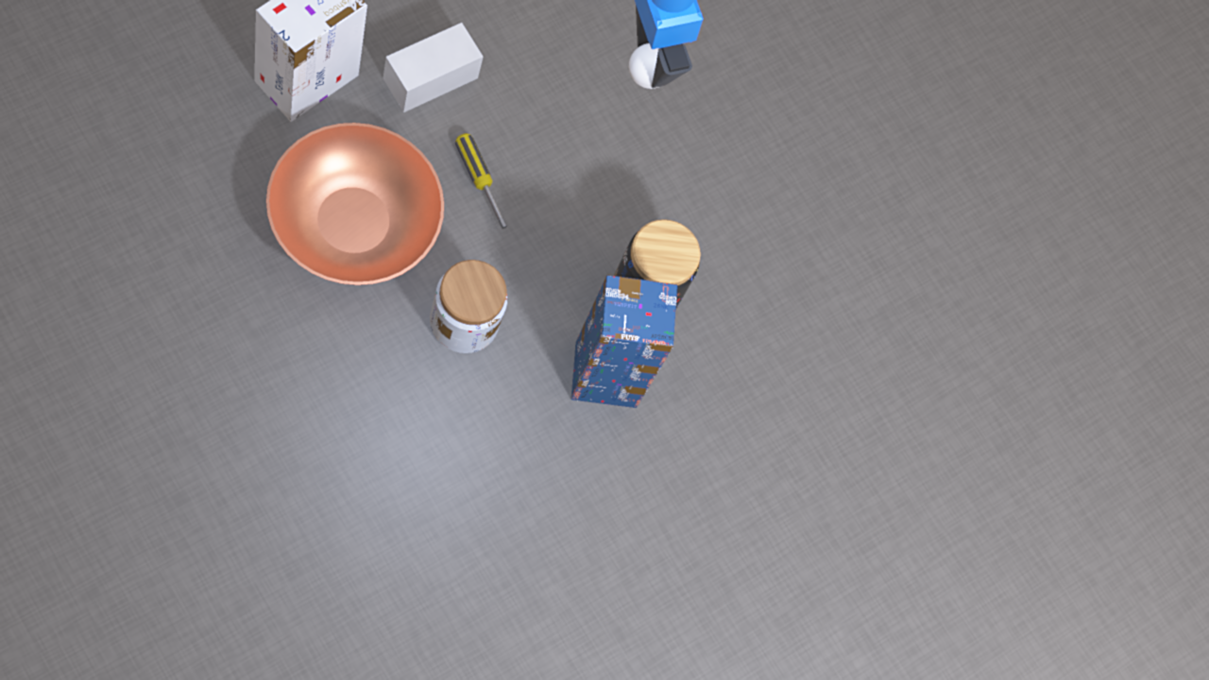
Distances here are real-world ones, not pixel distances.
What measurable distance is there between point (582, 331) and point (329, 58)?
1.306ft

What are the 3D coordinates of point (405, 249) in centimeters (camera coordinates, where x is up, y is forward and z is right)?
(9.7, 215.7, -21.4)

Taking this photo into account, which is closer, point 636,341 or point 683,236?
point 636,341

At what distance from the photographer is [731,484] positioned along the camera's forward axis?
2146 millimetres

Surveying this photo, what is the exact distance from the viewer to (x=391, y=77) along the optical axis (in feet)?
7.25

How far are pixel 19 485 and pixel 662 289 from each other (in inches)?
26.66

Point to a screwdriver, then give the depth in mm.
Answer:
[478,170], 2198 mm

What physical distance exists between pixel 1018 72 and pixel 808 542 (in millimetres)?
654

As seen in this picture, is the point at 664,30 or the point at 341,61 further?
the point at 341,61

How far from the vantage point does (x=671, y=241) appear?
6.884ft

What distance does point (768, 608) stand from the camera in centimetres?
210.5

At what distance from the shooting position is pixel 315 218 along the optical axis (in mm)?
2164

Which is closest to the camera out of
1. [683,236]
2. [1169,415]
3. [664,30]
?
[664,30]

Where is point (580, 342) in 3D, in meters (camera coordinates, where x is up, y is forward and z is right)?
(-0.003, 2.130, -0.026)

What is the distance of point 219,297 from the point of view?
2.12 metres

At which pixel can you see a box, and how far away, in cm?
[623, 341], 197.2 cm

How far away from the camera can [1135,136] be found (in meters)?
2.39

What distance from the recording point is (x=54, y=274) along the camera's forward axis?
209.6 centimetres

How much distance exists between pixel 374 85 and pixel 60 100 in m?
0.34
